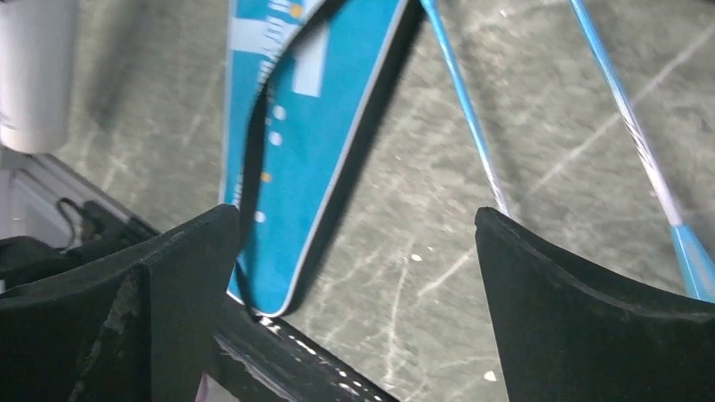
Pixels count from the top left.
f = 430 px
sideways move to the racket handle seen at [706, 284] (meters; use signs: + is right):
0.191
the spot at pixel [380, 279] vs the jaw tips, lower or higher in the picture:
lower
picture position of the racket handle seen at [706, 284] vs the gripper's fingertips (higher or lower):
lower
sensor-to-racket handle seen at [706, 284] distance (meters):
0.237
